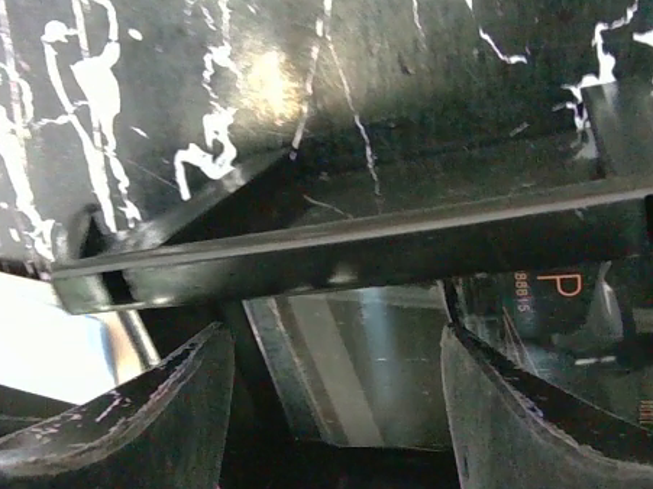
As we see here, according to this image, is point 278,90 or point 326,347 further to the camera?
point 326,347

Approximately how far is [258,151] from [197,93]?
0.02 meters

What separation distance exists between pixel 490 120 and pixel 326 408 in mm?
110

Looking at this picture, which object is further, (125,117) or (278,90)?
(125,117)

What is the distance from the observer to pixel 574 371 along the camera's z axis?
15.9 centimetres

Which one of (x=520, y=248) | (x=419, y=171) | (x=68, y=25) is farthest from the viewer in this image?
(x=68, y=25)

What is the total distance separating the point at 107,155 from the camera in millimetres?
191

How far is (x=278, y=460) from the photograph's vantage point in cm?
19.8

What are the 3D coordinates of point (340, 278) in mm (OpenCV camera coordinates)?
(2, 6, 92)

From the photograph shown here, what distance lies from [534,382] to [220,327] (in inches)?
3.00

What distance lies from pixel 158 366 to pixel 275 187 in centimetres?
6.2

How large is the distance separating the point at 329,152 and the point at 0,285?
0.16 metres

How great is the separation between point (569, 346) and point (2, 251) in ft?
0.69

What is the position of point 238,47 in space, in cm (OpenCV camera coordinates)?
(-2.4, -5.5, 16.0)

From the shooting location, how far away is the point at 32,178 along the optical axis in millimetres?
206

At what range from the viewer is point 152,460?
85 mm

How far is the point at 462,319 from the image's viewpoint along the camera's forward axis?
0.16 metres

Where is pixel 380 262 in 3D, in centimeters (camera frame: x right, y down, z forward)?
(0.8, 0.3, 8.9)

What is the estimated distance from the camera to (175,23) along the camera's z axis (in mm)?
164

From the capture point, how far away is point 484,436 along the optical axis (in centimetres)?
10.3

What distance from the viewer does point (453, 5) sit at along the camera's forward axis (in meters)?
0.14

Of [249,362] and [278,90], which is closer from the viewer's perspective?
[278,90]

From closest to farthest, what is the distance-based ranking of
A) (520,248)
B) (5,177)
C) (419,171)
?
(520,248) → (419,171) → (5,177)
